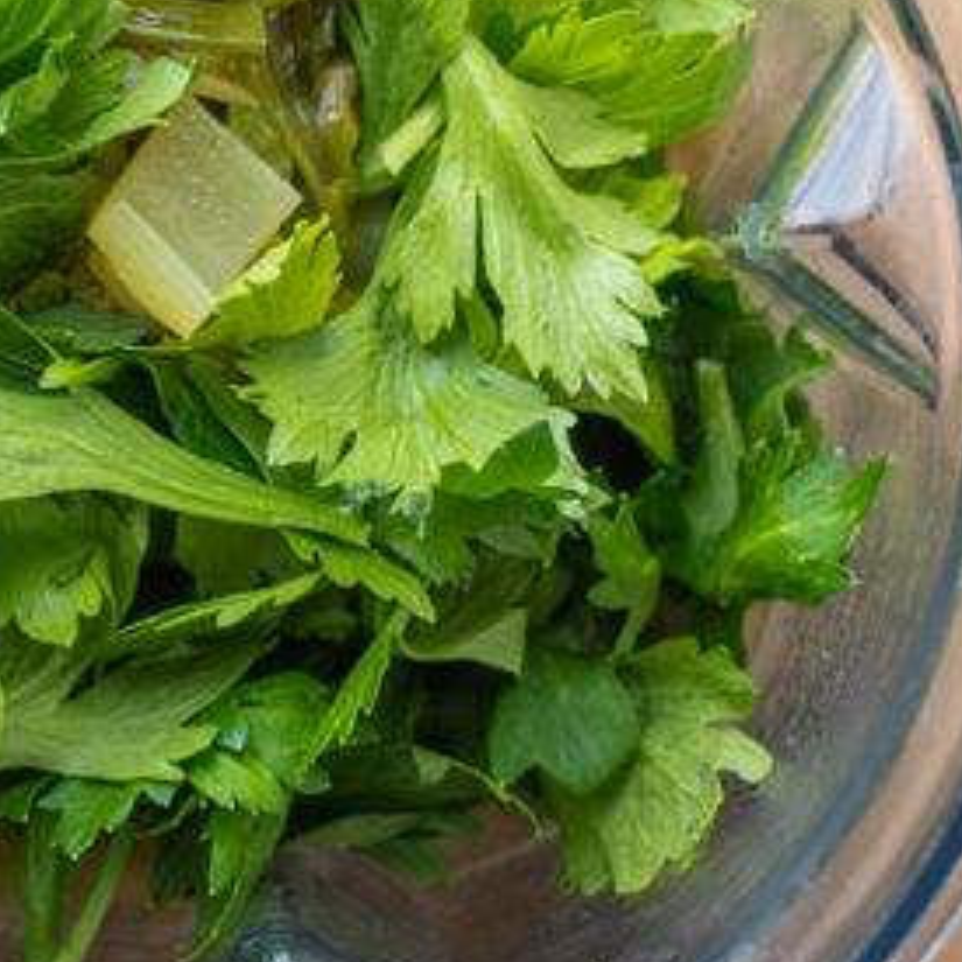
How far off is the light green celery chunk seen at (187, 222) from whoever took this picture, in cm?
about 34.1 centimetres

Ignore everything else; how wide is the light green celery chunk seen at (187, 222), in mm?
about 19 millimetres

